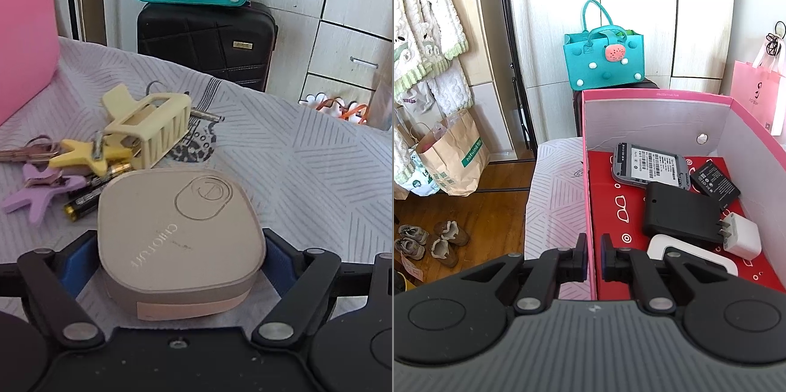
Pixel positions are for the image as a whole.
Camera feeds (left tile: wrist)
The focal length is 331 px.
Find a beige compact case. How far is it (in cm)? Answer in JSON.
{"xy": [176, 231], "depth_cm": 12.2}
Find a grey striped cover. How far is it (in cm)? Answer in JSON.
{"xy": [336, 174], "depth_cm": 21.0}
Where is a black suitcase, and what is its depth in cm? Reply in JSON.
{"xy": [207, 41], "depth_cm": 78.7}
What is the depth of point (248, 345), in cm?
5.5
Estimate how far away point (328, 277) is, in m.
0.078
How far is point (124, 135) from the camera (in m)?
0.196
